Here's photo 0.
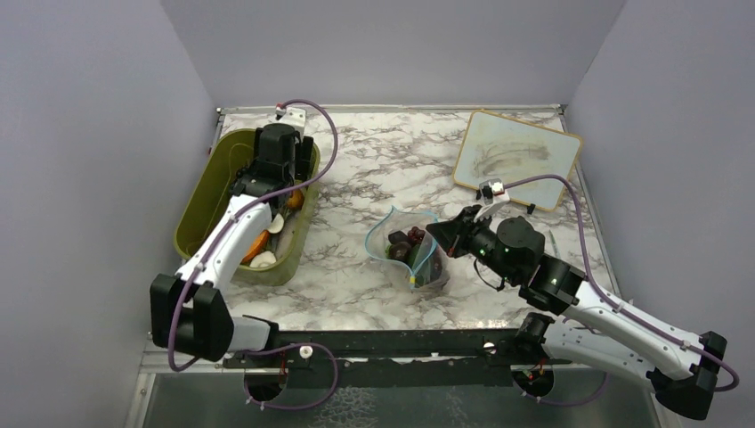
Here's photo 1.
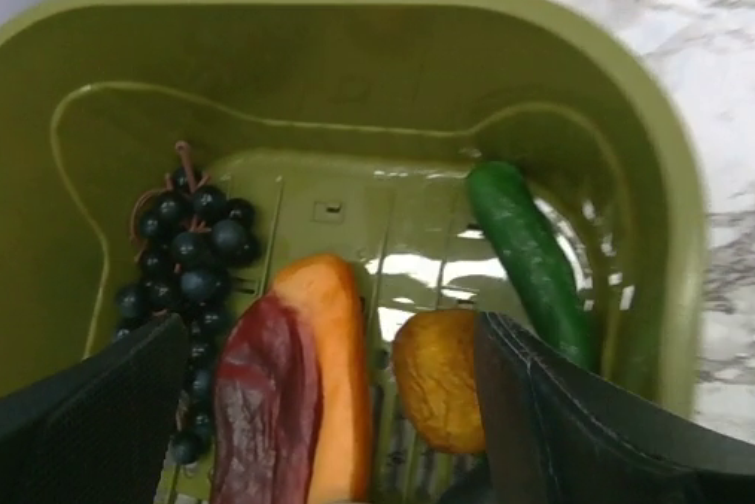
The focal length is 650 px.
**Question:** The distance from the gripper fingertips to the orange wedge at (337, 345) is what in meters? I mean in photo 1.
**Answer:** 0.161 m

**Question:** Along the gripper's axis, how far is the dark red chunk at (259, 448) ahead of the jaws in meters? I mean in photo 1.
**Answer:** 0.044 m

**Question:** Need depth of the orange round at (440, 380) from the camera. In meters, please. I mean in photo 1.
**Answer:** 0.274 m

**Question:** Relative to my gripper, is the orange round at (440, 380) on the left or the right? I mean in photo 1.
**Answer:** right

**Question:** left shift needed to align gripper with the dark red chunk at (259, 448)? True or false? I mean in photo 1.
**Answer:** true

